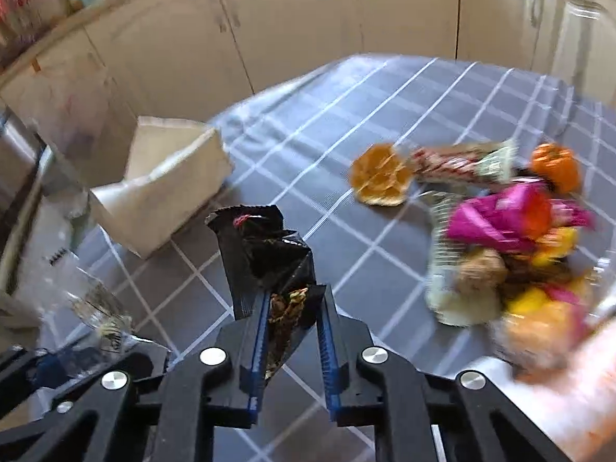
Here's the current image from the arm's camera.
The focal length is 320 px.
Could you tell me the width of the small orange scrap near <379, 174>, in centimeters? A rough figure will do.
around 4 cm
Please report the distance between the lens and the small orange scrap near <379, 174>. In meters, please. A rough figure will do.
around 0.19 m
